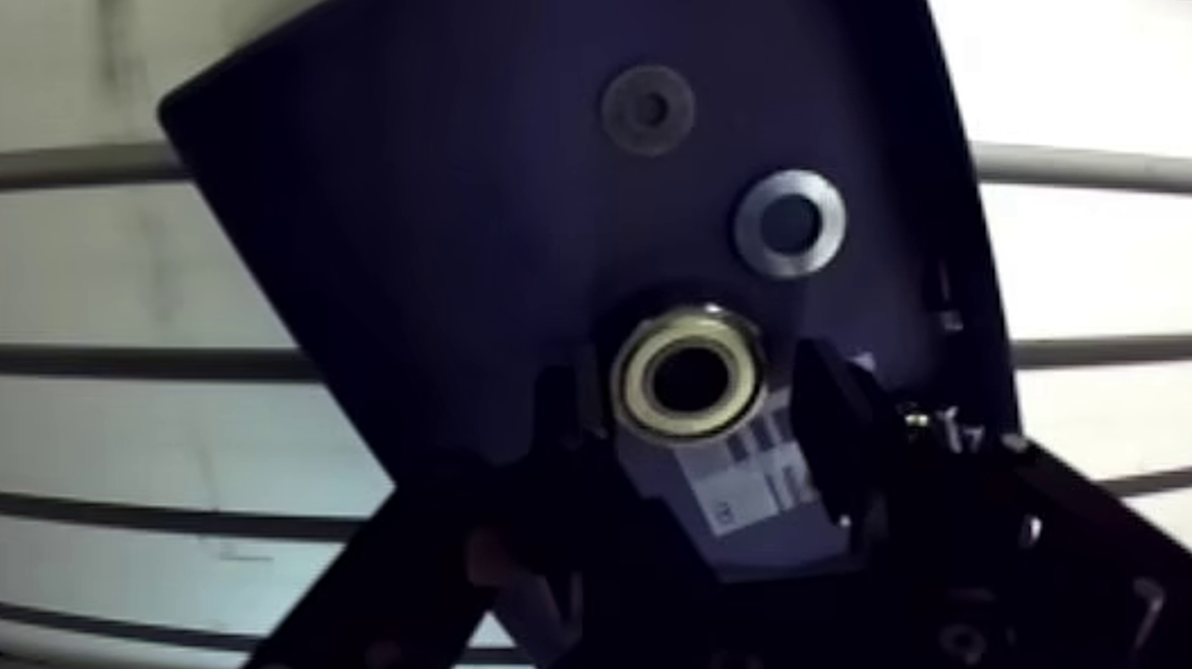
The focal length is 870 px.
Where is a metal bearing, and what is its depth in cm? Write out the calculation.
Position in the image: (796, 191)
Edges: (751, 263), (830, 185)
Span in pixels = sqrt((830 - 751)^2 + (263 - 185)^2) = 111 px
True span ≈ 2.3 cm
Distance from the camera = focal length * true span / span in pixels = 870 * 2.3 / 111 = 18.0 cm
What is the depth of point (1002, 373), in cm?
16.6
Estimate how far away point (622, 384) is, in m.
0.18
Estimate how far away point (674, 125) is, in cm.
16.3
